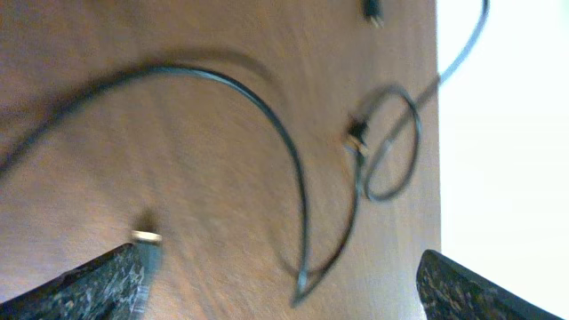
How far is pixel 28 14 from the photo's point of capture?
12.9 cm

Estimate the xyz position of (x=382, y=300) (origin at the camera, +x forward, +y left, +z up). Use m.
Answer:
(0.428, -0.146, -0.207)

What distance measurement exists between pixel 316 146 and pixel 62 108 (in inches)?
7.39

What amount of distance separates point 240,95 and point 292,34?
68 mm

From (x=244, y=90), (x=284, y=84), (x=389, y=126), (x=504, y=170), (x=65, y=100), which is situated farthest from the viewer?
(x=504, y=170)

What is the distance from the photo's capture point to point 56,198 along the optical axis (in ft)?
0.49

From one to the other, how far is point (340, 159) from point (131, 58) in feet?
0.67

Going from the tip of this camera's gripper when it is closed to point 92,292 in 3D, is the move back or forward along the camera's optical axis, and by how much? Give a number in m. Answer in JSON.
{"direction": "back", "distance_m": 0.025}

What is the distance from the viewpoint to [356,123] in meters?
0.30

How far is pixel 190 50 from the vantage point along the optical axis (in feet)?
0.58

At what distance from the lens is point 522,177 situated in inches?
16.14

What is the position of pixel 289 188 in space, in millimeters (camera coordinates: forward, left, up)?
(257, -4, -25)

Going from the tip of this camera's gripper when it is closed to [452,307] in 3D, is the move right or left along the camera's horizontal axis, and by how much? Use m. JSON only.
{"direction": "right", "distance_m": 0.048}

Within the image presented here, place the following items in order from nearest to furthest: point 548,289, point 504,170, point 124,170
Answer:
point 124,170
point 504,170
point 548,289

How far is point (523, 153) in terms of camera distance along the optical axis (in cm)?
39.4

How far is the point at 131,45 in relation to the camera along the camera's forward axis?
0.16 m

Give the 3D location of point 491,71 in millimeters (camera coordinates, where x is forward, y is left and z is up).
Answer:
(373, -269, 117)

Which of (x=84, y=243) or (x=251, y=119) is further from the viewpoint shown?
(x=251, y=119)

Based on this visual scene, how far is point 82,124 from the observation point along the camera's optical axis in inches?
5.88

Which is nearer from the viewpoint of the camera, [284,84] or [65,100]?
[65,100]

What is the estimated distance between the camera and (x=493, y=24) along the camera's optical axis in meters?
0.35

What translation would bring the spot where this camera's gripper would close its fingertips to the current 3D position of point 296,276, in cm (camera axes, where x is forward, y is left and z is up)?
(19.1, -1.2, -8.2)

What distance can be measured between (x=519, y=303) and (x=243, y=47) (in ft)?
0.64

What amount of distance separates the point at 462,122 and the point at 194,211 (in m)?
0.42

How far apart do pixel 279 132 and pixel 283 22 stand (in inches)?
3.30

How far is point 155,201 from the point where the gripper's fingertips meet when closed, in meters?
0.12

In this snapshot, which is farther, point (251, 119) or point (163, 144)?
point (251, 119)
